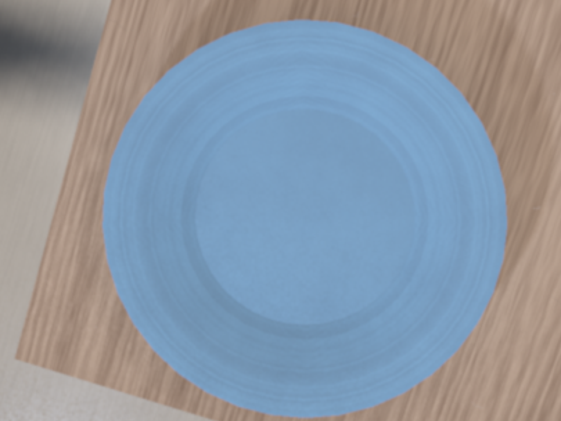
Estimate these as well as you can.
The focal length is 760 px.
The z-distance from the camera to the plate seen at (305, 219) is 355 millimetres.
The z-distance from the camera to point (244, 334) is 362 millimetres.
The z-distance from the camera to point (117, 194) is 344 millimetres.
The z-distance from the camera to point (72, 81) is 356 millimetres.
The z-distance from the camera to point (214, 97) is 340 millimetres.
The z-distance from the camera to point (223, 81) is 337 millimetres.
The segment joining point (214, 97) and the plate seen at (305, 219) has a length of 71 millimetres.
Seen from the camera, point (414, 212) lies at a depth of 351 millimetres.
